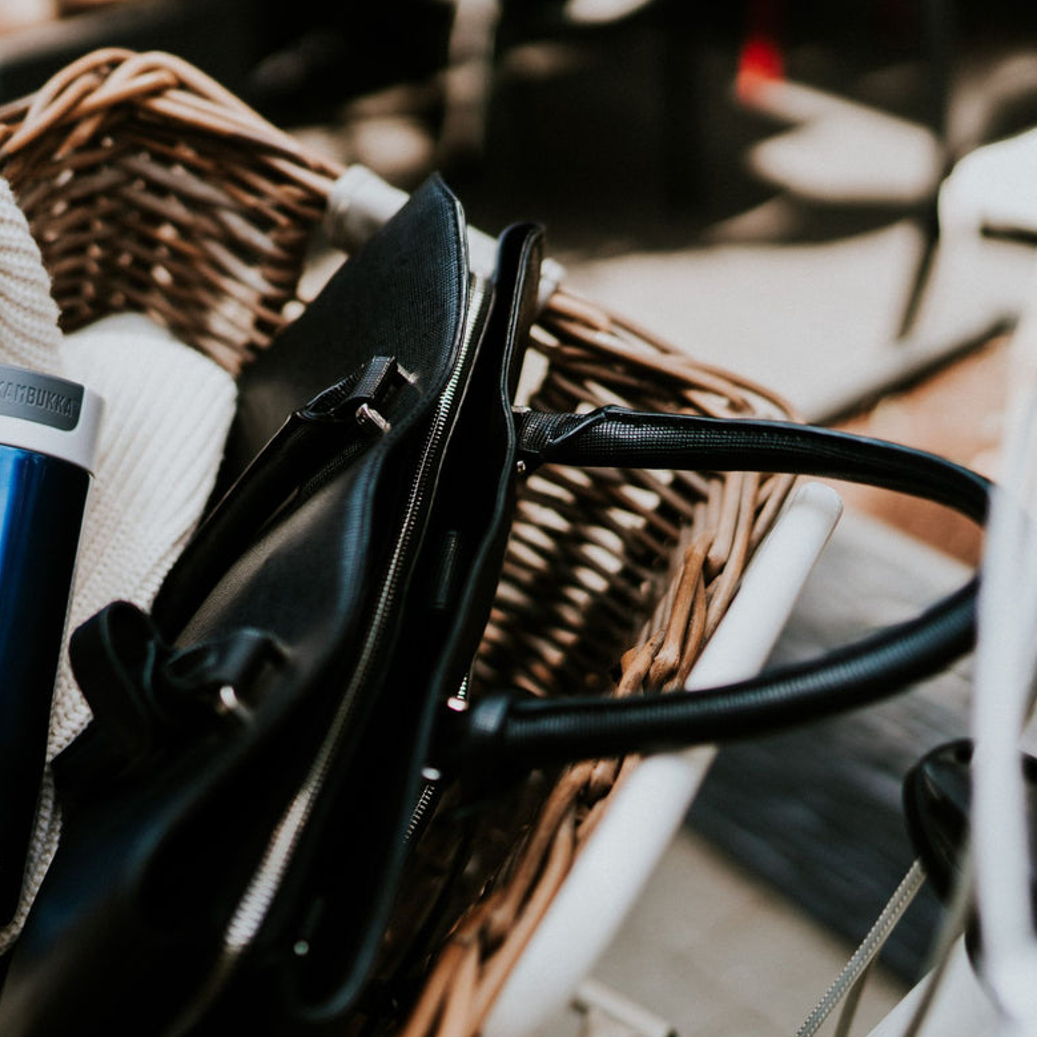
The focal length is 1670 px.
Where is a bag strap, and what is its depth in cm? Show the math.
Pixel: (768, 691)
Opposite edges: (453, 750), (973, 471)
Apparent size = sqrt((973 - 453)**2 + (750 - 471)**2) = 590 px
Actual size ~ 16.5 cm
Distance = focal length * actual size / apparent size = 1670 * 16.5 / 590 = 46.7 cm
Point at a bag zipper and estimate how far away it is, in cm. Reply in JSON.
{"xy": [308, 795], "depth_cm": 47.1}
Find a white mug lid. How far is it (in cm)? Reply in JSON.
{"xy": [7, 409], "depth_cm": 59.4}
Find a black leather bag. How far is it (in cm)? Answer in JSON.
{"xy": [330, 718], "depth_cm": 47.9}
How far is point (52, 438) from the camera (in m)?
0.599
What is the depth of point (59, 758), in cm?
62.2
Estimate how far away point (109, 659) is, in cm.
46.8
